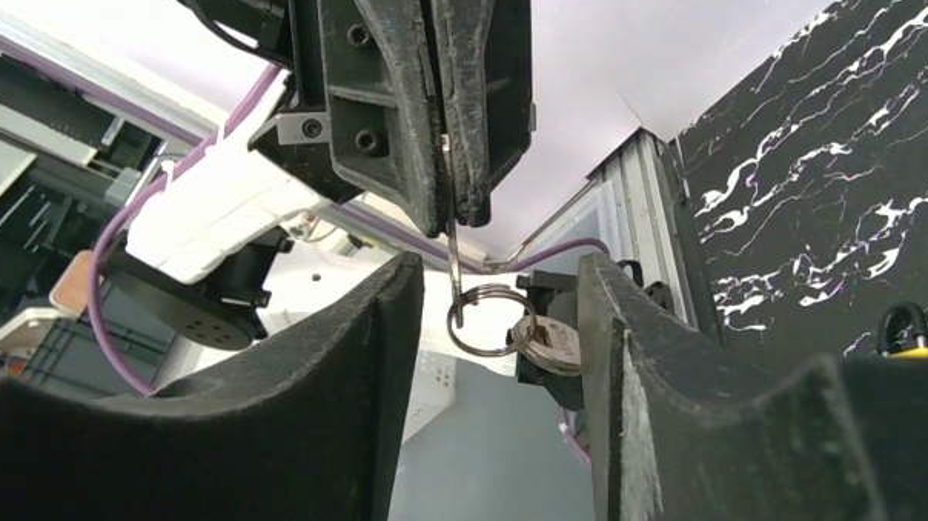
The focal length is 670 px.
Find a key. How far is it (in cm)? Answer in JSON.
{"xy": [550, 345], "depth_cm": 45.6}
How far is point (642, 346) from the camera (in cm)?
8.8
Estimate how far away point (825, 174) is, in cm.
52.4
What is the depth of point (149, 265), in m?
0.437
